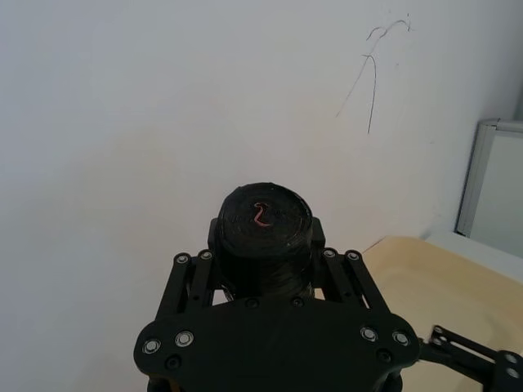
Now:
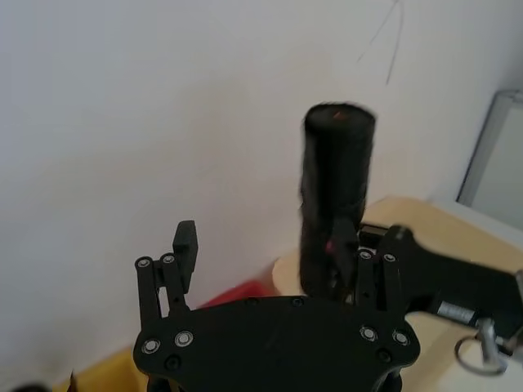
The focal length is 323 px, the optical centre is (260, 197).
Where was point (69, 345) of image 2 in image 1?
out of view
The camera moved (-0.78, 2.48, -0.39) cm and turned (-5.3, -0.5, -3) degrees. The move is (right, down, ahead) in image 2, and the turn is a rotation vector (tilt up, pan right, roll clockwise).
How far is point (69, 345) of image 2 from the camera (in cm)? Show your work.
In image 1: out of view, so can't triangulate
Depth ≈ 39.2 cm
